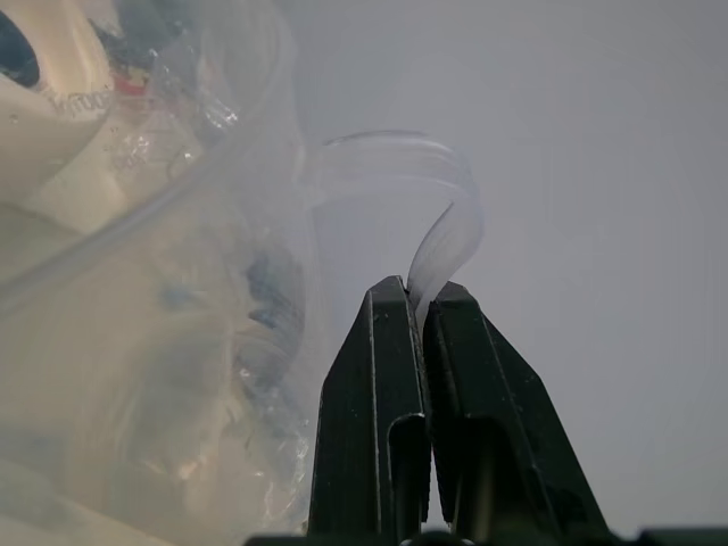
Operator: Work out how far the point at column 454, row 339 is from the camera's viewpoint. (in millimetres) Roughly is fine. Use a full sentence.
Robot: The distance between the camera and the point at column 454, row 339 comes out to 71 millimeters.
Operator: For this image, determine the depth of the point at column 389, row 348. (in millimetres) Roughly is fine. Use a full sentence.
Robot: The image puts the point at column 389, row 348 at a depth of 68 millimeters.
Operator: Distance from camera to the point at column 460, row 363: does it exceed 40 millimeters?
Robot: Yes
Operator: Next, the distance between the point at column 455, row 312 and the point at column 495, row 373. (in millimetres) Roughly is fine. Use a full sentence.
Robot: A string stretched from the point at column 455, row 312 to the point at column 495, row 373 would measure 13 millimeters.
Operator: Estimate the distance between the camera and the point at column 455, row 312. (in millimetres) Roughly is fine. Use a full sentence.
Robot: The range from the camera to the point at column 455, row 312 is 76 millimeters.
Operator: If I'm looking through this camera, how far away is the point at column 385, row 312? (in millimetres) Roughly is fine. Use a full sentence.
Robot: The image puts the point at column 385, row 312 at a depth of 76 millimeters.
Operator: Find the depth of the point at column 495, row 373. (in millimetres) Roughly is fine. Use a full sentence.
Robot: Looking through the camera, the point at column 495, row 373 is about 66 millimeters away.
